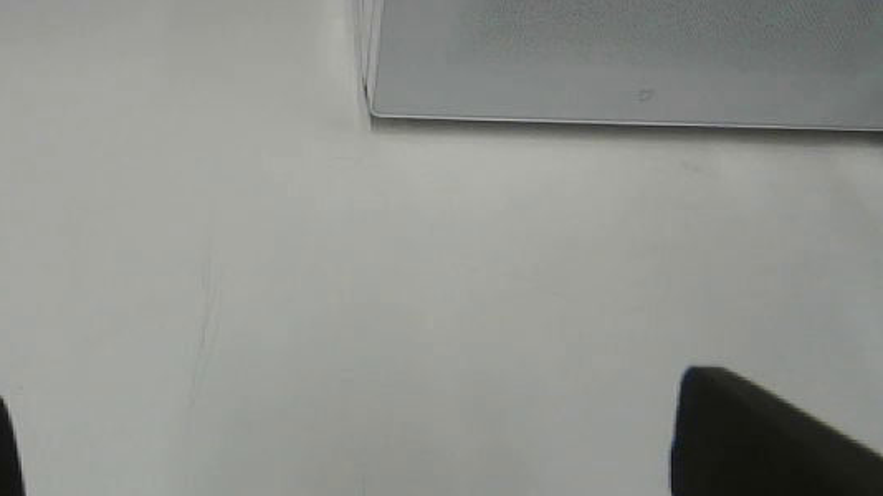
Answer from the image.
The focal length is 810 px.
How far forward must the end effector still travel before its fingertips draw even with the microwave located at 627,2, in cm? About 37.4 cm
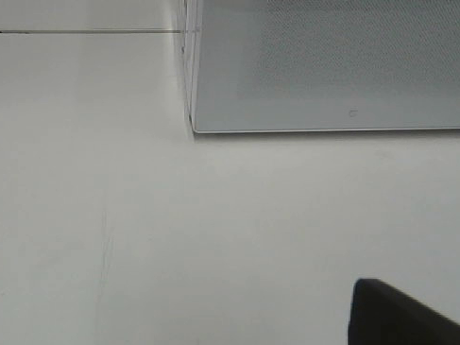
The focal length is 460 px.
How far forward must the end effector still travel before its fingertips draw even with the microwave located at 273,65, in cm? About 37.0 cm
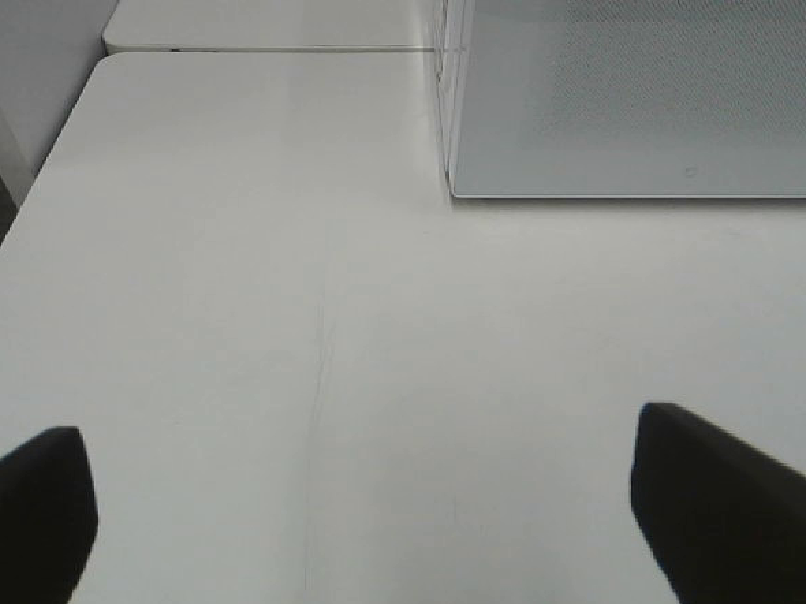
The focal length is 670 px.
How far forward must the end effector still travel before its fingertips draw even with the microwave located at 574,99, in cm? About 38.1 cm
